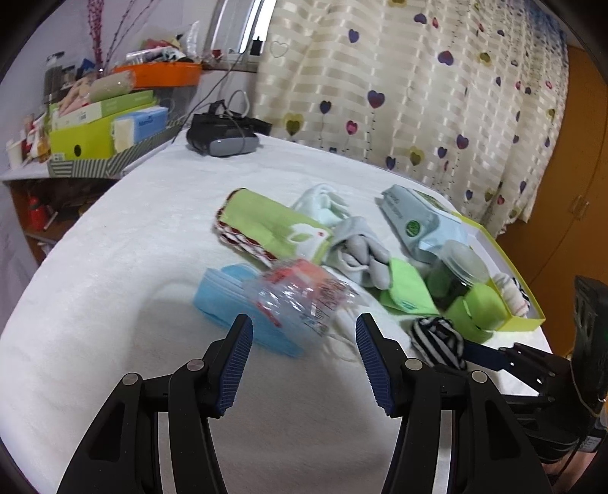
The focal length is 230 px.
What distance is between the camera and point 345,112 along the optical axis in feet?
2.105

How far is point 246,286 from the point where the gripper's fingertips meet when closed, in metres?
0.040

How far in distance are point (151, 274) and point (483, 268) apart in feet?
1.137

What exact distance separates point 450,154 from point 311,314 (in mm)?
979

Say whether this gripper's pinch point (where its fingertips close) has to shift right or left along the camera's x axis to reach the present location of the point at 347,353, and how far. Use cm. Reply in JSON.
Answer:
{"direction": "right", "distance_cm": 3.4}

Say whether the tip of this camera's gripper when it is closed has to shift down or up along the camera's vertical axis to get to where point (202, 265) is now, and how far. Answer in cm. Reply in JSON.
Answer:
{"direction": "up", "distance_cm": 2.9}

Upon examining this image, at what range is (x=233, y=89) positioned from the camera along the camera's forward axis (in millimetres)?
616

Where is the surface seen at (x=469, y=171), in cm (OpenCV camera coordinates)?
(71.4, -37.4, 77.2)

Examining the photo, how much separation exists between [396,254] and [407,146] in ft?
2.119

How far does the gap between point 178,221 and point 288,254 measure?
0.456 feet

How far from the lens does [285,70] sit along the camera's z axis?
0.493 metres

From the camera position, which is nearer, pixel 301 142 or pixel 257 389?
pixel 257 389

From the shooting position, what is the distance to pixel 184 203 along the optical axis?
0.847 ft

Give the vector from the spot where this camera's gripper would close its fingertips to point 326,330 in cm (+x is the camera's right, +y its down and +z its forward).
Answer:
(1.5, 1.3, 1.8)

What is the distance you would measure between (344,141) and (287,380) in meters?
0.756

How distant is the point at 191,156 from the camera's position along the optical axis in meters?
0.371

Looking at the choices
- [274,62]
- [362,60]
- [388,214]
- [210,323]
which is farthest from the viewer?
[362,60]

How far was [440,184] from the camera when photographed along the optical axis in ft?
2.763

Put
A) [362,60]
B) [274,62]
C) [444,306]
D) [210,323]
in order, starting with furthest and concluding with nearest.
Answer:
[362,60], [274,62], [444,306], [210,323]

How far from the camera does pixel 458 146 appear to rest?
74.9cm

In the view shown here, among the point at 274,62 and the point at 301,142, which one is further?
the point at 301,142

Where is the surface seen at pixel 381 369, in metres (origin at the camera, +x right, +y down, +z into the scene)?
(0.029, 0.042, 0.078)

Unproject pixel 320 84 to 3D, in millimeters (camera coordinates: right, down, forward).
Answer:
(50, -515, 557)

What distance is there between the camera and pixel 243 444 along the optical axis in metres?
0.101

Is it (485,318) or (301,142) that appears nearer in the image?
(485,318)

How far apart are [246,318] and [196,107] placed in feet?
2.734

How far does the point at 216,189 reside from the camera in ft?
0.983
